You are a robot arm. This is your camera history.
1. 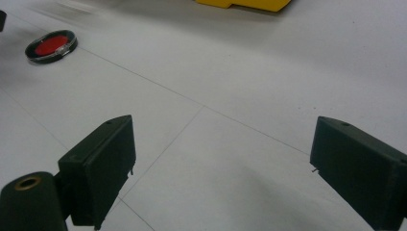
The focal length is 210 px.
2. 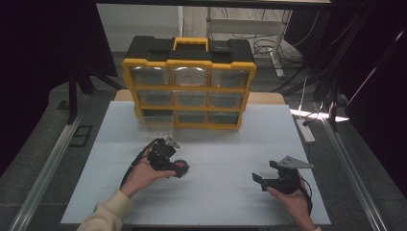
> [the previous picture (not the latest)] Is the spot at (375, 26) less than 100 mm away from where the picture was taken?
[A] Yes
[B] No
B
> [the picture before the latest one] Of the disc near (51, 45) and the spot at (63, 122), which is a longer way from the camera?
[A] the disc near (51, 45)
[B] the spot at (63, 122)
A
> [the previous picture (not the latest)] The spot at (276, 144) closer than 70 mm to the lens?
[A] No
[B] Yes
A
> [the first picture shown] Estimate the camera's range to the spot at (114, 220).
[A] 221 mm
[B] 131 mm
B
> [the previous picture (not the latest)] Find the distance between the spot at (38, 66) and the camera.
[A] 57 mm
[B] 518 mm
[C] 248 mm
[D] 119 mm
C
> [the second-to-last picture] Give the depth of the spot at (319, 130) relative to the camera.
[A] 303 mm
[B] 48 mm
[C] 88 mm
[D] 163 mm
C
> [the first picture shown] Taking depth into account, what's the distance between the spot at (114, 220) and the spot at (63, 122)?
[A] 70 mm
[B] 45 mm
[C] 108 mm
C
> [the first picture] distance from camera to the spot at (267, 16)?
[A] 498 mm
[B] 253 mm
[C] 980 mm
B
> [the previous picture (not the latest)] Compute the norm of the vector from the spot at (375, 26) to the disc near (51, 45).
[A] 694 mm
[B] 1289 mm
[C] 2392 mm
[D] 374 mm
D
